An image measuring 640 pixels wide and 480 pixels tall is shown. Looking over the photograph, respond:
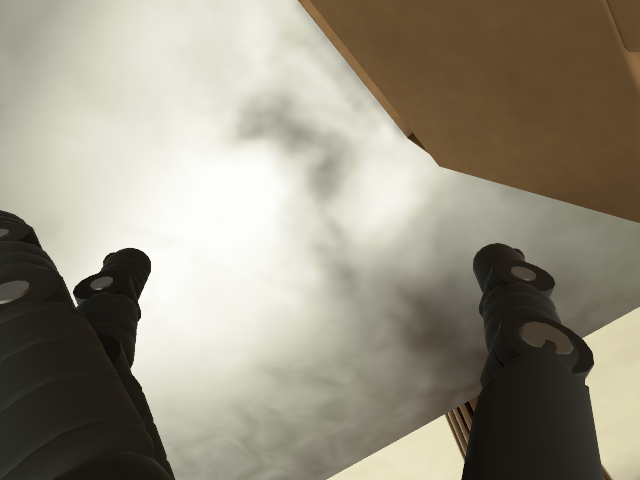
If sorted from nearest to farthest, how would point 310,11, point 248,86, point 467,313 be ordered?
point 310,11, point 248,86, point 467,313

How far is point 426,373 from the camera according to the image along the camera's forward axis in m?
0.383

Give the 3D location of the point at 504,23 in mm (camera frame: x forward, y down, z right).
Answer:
(72, -48, 41)

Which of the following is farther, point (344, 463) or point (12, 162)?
point (344, 463)

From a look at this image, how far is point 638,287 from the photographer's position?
13.21 inches

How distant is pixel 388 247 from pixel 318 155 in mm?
106

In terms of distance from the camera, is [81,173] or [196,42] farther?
[81,173]

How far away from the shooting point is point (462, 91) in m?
0.107

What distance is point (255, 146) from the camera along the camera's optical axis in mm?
247

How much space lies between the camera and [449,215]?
0.284 m

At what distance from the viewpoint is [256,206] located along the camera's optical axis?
27.0cm

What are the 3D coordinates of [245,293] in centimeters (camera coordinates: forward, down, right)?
(31.3, 5.1, -7.2)

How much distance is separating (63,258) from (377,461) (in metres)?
2.114

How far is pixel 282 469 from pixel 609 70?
0.553 m

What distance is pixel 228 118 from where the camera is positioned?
0.774 ft

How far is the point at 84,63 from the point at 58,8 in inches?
1.19

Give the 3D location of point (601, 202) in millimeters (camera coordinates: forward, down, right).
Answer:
(95, -11, 82)

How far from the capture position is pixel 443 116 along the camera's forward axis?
0.431 ft

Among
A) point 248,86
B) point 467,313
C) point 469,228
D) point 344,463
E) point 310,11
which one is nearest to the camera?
point 310,11

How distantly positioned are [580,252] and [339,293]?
23.3 centimetres

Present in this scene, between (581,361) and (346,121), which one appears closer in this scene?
(581,361)

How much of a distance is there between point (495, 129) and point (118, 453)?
0.412 ft

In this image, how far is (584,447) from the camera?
2.42 inches
